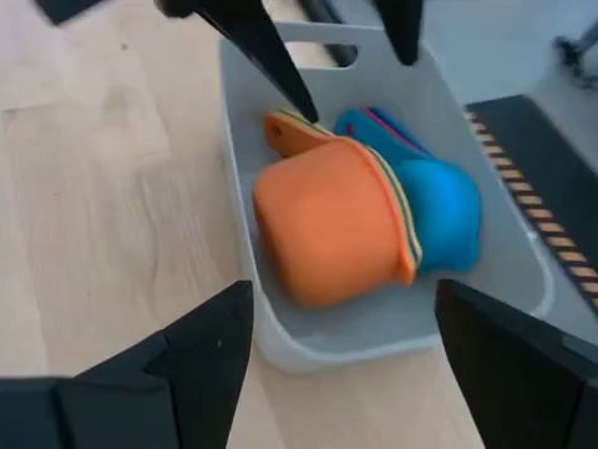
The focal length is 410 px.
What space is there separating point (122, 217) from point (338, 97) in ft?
0.565

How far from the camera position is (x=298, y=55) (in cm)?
31.7

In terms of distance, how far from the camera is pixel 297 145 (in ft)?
0.895

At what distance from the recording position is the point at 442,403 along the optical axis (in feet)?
0.755

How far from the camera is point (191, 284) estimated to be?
23.2 centimetres

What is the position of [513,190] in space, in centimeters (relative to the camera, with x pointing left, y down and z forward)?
(-81.1, -12.9, 150.8)

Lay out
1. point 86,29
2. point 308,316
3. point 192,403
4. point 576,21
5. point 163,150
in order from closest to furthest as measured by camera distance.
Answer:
point 192,403, point 308,316, point 163,150, point 86,29, point 576,21

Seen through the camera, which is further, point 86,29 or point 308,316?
point 86,29

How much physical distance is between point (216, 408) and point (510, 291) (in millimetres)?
183

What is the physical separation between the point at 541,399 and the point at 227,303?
0.202 feet

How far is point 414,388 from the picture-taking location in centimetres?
23.1

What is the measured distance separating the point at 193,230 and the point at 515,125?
1.813 metres

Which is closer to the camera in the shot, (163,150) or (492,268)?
(492,268)

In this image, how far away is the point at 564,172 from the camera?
162.3 centimetres

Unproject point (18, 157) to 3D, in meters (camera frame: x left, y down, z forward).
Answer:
(0.171, -0.041, 0.246)

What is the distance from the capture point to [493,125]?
167.8 cm

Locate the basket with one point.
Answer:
[340,331]

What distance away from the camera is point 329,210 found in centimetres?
19.4
